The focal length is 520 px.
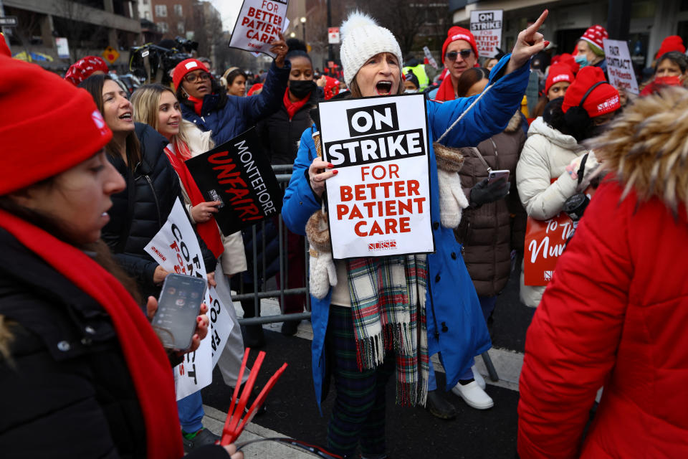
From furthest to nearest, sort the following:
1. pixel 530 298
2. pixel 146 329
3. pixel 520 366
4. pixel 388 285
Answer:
pixel 520 366 → pixel 530 298 → pixel 388 285 → pixel 146 329

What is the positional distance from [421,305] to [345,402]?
576mm

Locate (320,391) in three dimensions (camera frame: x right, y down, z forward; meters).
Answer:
(-0.11, 0.78, 2.51)

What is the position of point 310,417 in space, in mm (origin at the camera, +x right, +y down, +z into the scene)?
(-218, 1225, 3418)

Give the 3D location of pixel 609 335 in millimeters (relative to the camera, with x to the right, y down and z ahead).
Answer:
(649, 258, 1277)

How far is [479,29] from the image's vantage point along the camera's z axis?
28.2ft

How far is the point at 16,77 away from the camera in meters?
0.93

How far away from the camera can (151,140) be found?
8.83 feet

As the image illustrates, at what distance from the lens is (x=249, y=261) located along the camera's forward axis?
428 cm

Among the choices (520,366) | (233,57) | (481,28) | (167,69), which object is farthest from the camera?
(233,57)

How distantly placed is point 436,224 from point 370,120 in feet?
1.77

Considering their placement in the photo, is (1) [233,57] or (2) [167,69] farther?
(1) [233,57]

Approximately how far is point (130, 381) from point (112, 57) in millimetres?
29692

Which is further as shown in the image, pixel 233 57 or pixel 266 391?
pixel 233 57

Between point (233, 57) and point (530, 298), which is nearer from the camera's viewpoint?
point (530, 298)

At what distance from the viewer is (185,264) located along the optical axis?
272 centimetres

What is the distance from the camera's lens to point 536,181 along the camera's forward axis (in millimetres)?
3227

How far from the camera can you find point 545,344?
136 cm

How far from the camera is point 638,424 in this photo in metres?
1.27

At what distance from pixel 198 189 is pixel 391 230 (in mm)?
1502

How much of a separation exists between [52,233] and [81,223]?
55 millimetres

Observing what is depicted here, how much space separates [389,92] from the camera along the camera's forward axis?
2.46 meters

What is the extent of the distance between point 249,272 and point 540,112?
3.89 m
